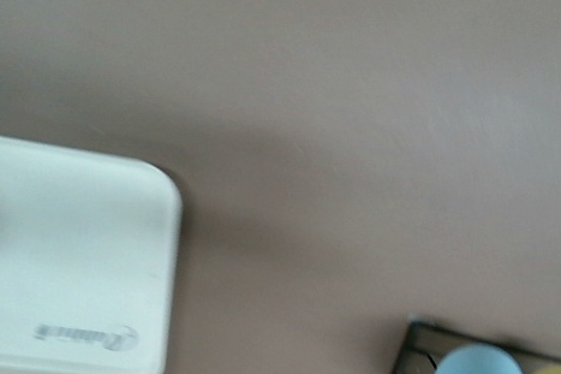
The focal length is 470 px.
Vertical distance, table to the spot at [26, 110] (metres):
0.000
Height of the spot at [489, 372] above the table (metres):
0.101
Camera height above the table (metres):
0.415
